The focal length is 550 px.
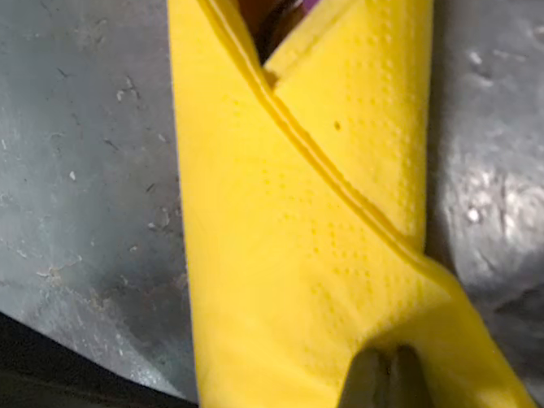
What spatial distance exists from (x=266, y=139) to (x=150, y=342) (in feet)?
0.417

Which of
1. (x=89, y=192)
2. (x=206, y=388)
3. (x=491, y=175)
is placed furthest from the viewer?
(x=89, y=192)

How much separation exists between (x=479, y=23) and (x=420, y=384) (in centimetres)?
5.2

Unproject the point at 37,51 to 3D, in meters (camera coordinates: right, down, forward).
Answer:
(-0.075, -0.049, 0.194)

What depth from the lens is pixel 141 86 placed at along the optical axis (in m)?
0.145

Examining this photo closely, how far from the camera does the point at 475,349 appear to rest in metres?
0.084

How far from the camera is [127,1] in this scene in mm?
136

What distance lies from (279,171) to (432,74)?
28mm

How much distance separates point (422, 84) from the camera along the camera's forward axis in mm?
72

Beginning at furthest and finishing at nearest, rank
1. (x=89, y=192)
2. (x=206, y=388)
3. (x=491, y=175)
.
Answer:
(x=89, y=192)
(x=206, y=388)
(x=491, y=175)

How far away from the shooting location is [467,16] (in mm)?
66

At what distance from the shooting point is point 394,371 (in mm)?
90

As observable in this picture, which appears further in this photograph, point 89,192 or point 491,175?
point 89,192

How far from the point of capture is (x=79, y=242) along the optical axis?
0.223m

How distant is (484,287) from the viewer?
3.20 inches

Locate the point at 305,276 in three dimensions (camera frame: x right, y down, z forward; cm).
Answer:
(0.6, 1.1, 9.6)

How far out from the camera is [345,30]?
0.070 metres

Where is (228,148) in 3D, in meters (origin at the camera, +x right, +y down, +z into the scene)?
(-0.007, -0.009, 0.094)

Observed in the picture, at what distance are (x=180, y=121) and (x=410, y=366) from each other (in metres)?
0.056

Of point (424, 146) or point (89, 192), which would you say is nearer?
point (424, 146)

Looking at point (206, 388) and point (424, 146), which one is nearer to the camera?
point (424, 146)

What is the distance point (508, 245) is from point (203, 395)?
0.280 feet
